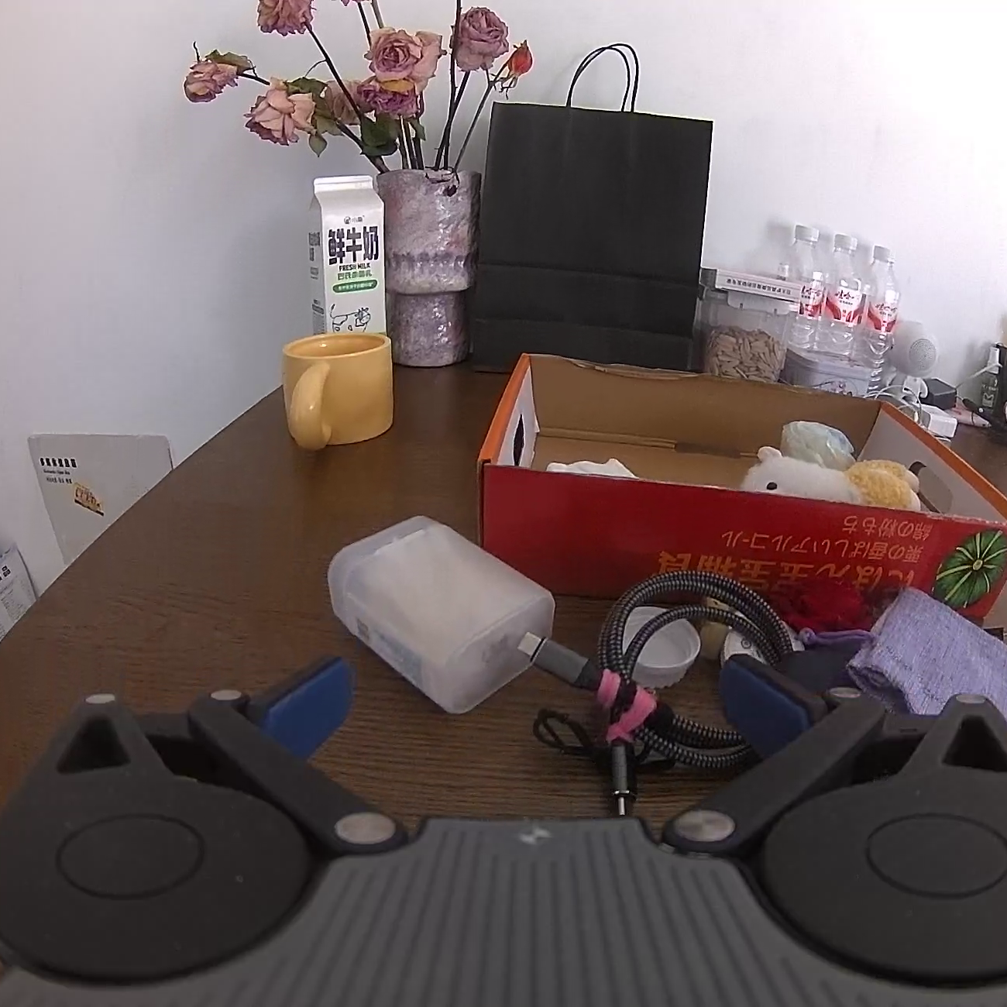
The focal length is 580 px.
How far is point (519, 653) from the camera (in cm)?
23.4
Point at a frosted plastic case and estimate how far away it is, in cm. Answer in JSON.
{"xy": [438, 613], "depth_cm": 22.0}
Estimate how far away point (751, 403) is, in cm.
46.0
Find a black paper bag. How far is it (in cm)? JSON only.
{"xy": [589, 239], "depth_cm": 59.3}
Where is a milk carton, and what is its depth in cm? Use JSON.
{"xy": [345, 256], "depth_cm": 55.1}
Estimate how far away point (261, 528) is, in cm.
33.7
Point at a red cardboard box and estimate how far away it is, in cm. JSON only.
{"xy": [742, 547], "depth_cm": 27.0}
